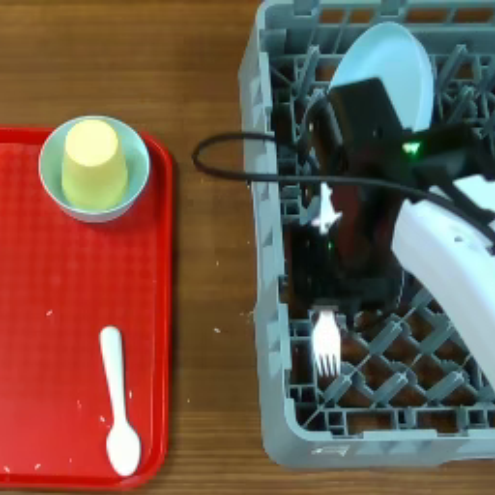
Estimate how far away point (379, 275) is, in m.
0.689
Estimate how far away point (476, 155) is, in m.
0.551
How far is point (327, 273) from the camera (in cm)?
71.8
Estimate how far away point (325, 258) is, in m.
0.710
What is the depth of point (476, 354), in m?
0.517
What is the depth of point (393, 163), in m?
0.553
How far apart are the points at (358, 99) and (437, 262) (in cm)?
16.5
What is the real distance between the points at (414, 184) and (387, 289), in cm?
19.8
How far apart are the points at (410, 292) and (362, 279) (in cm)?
6.1
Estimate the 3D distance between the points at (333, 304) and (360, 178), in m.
0.185
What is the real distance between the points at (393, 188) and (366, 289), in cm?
18.2
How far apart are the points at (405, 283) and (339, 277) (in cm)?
6.4
